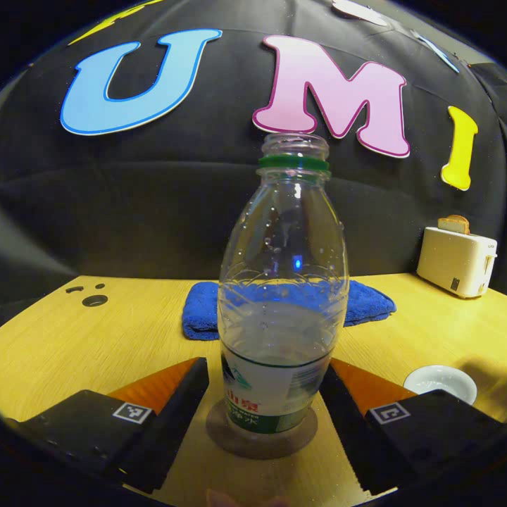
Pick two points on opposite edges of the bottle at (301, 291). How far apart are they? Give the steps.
True size: about 6.1 cm
Endpoints: (219, 284), (349, 296)
Size in pixels = sqrt((349 - 219)^2 + (296 - 284)^2) = 131 px
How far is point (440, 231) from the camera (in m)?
0.42
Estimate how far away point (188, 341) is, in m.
0.26
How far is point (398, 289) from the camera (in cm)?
43.5
